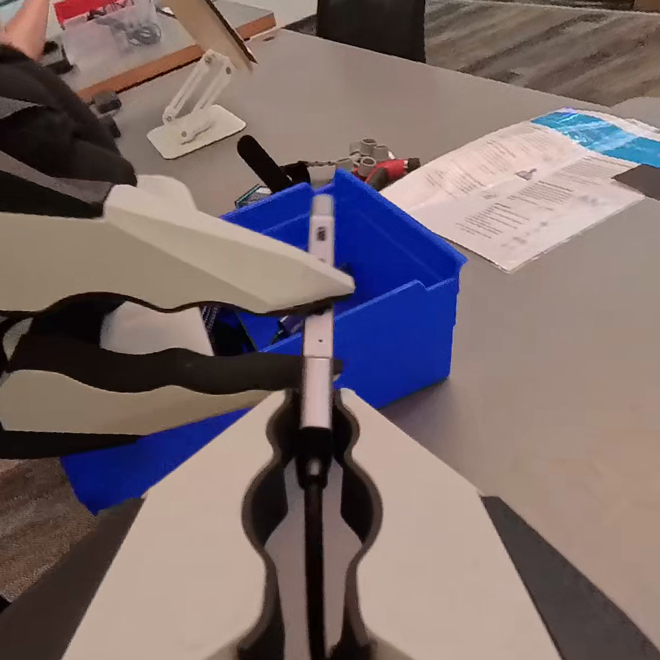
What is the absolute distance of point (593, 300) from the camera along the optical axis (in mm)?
461

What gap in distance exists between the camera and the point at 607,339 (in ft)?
1.379

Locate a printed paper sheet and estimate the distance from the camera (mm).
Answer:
(538, 181), 642 mm

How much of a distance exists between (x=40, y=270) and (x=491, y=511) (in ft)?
0.373

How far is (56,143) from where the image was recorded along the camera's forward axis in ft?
0.476

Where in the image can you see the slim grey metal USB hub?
(321, 236)

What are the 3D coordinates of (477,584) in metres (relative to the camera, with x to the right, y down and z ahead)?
(0.022, 0.037, 0.072)

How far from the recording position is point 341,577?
11.90 inches

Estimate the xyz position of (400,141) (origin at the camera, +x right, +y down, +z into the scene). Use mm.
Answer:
(102, -254, 858)

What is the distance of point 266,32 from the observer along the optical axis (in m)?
1.723

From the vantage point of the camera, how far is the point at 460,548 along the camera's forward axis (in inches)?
3.10

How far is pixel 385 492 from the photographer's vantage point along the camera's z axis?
0.092 m

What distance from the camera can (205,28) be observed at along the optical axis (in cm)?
107.7

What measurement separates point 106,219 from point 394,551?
9.5 cm

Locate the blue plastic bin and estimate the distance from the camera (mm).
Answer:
(400, 333), 372 mm

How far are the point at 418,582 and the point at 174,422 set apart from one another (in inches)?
4.15
